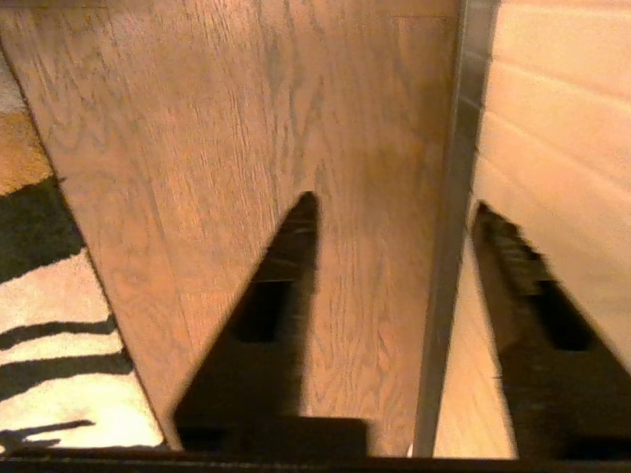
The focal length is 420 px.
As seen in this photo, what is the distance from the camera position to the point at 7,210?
517mm

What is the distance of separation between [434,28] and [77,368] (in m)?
0.66

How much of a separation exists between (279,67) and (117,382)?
1.671 feet

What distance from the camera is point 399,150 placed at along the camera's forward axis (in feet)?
1.75

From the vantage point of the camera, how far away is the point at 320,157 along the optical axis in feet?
1.72

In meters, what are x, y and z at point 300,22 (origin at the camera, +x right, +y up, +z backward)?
(-0.015, 0.230, -0.457)

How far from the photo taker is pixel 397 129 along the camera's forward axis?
0.52 metres

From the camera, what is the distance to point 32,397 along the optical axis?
2.096ft

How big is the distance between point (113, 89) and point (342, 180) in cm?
26.9

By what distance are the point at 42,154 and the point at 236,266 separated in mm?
247

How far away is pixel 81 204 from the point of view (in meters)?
0.52

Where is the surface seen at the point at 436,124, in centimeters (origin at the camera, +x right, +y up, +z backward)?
(15.3, 14.1, -52.0)

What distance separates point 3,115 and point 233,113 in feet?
0.76

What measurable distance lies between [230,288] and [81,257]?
0.18 meters

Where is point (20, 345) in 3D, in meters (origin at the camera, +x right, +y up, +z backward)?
(-0.389, -0.145, -0.598)

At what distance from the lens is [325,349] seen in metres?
0.66

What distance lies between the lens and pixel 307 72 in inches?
18.85

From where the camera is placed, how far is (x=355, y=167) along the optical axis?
0.54 meters
